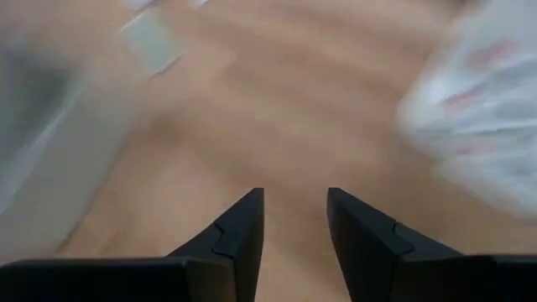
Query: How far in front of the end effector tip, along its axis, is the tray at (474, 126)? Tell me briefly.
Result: Around 12.2 centimetres forward.
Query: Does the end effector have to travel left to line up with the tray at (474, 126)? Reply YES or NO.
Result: NO.
